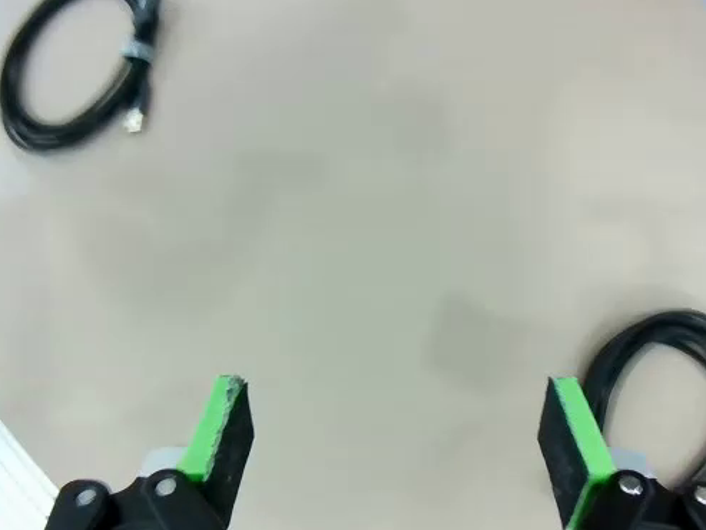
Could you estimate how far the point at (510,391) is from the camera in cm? 29 centimeters
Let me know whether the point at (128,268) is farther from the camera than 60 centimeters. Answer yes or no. no
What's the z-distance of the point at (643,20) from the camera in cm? 30 centimeters
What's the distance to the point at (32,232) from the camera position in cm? 33 centimeters
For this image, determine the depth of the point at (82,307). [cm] 32 centimeters
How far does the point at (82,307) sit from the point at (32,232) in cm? 7 centimeters
